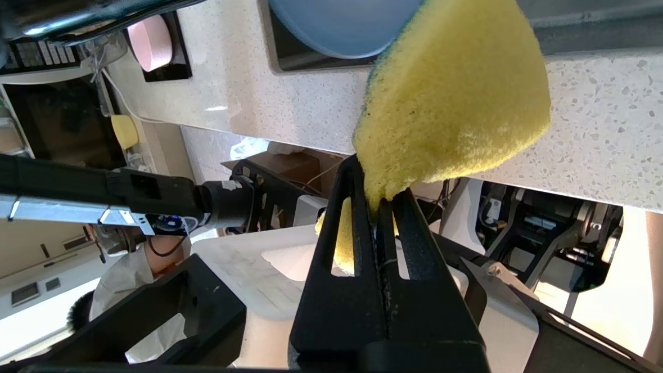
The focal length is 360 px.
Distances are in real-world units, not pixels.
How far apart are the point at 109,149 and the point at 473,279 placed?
1.370 m

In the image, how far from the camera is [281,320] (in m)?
0.259

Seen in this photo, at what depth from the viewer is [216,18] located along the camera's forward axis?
58.1cm

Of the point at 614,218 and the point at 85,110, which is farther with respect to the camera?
the point at 85,110

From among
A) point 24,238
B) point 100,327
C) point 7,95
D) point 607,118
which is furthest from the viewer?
point 24,238

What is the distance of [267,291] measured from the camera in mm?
288

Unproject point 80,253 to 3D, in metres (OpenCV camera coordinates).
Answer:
(-2.393, 0.640, 3.474)

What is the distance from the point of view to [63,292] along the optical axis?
309.0 cm

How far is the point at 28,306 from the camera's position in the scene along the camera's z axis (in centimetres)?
294.0

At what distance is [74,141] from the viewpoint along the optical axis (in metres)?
1.273

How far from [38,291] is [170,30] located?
11.154ft

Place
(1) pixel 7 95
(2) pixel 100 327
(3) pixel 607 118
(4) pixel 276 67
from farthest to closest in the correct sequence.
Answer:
(1) pixel 7 95 → (4) pixel 276 67 → (2) pixel 100 327 → (3) pixel 607 118

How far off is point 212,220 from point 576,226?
89.9 cm

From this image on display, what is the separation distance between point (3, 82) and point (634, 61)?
4.857 ft

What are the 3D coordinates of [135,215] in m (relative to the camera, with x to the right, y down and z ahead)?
(-0.263, 0.039, 0.490)

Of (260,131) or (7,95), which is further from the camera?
(7,95)

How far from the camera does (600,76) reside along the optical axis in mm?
229

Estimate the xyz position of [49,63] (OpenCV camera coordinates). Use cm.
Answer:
(-88.7, -38.6, 114.2)

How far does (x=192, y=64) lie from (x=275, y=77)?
29.1 cm

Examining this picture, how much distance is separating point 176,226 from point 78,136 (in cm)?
100.2

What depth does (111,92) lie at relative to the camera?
1.170m

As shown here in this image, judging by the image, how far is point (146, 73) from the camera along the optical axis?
36.33 inches

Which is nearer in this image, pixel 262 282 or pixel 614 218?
pixel 262 282
